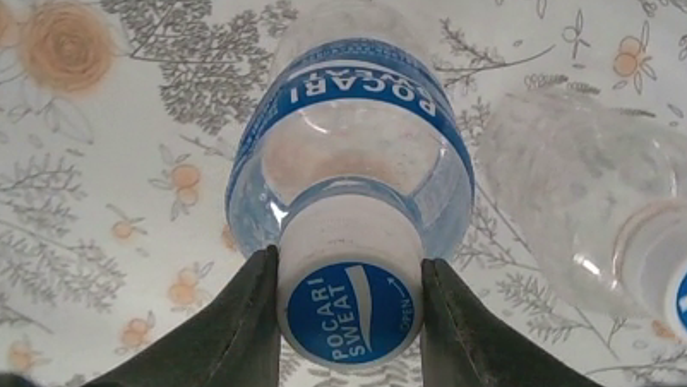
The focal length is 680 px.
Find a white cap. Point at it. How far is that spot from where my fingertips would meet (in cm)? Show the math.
Where the fingertips would meet: at (355, 267), depth ≈ 14.9 cm
White cap: at (350, 250), depth ≈ 12.7 cm
Forward = object depth - fingertip depth = 12.7 - 14.9 = -2.2 cm
Right of the fingertips ≈ -0.1 cm
Down from the fingertips ≈ -0.6 cm
Total distance = √(forward² + right² + down²) = √((-2.2)² + (-0.1)² + (-0.6)²) = 2.3 cm
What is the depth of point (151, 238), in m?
0.33
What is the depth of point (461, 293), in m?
0.12
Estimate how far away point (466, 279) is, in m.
0.33
